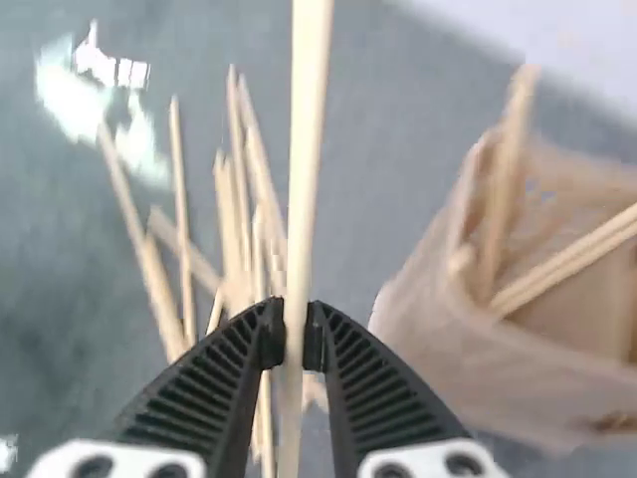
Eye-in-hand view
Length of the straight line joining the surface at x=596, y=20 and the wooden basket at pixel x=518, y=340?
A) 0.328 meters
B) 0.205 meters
A
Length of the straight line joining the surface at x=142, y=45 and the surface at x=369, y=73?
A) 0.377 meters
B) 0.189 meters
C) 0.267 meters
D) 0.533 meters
B
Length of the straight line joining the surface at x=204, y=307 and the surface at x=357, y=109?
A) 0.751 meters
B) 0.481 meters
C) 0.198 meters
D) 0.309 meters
C
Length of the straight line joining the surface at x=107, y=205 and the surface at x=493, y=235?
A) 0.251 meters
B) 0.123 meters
A
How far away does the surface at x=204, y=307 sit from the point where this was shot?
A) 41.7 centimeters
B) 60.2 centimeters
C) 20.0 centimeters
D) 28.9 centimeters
D
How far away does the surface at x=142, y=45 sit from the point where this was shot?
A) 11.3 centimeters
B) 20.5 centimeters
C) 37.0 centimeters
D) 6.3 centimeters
C
